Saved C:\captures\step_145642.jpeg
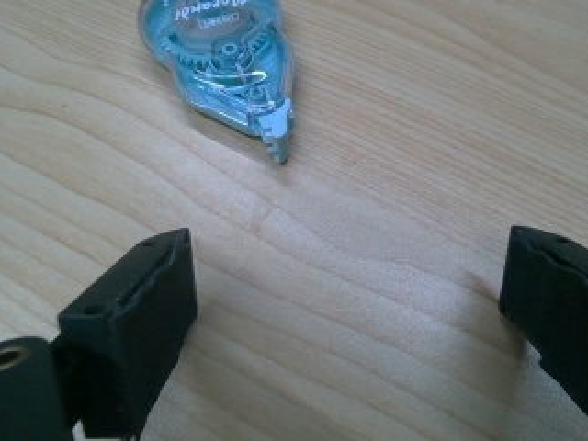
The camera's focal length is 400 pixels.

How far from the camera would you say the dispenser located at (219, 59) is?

5.1 inches.

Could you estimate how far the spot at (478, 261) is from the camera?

4.2 inches.

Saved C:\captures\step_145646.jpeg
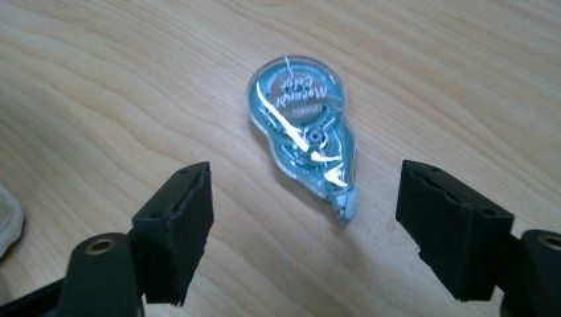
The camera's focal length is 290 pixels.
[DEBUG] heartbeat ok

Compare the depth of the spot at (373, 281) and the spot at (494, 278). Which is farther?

The spot at (373, 281).

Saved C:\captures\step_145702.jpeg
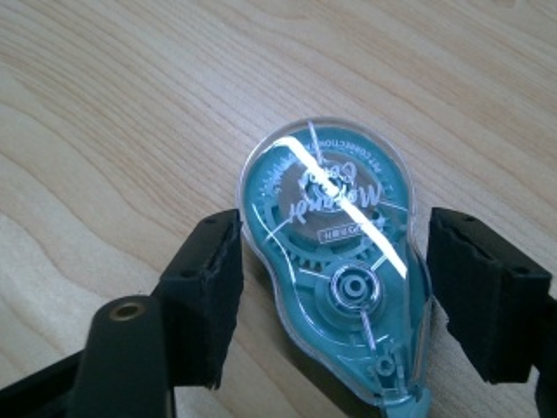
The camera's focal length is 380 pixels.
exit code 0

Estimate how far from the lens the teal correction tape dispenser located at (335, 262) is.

4.0 inches.

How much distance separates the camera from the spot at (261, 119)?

5.3 inches.

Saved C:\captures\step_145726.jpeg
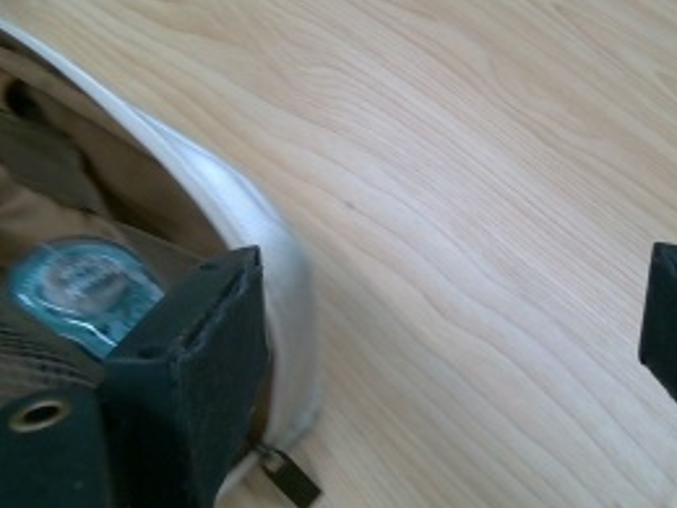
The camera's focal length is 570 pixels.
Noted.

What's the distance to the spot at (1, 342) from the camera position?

7.5 inches.

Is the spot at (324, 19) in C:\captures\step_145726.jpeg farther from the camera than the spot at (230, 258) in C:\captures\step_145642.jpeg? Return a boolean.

True

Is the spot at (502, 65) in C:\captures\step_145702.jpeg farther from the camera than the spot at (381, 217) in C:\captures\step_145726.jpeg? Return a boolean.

False

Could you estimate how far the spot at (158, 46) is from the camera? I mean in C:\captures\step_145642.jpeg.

5.5 inches.

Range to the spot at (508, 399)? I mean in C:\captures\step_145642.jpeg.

3.5 inches.

